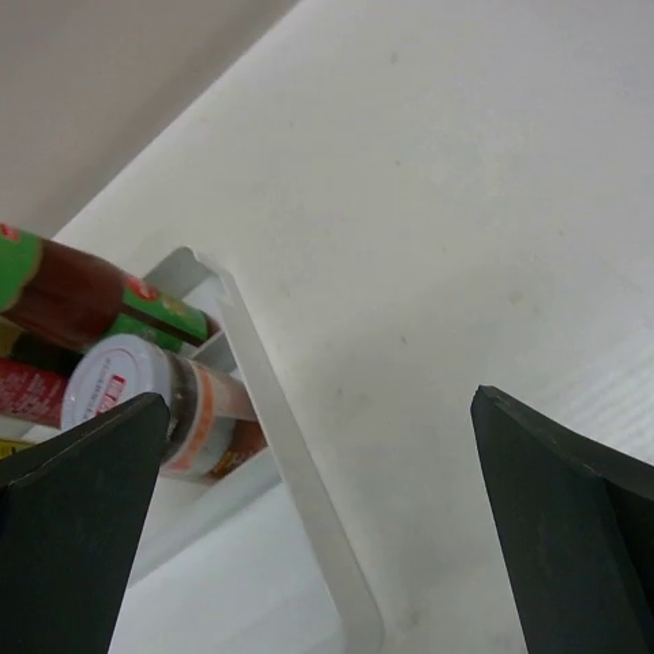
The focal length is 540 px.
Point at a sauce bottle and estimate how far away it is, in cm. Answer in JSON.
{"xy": [63, 293], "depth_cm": 25.7}
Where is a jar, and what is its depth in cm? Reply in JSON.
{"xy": [214, 429], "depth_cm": 26.0}
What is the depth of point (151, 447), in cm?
13.7
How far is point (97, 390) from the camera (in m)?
0.246
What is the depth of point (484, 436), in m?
0.138
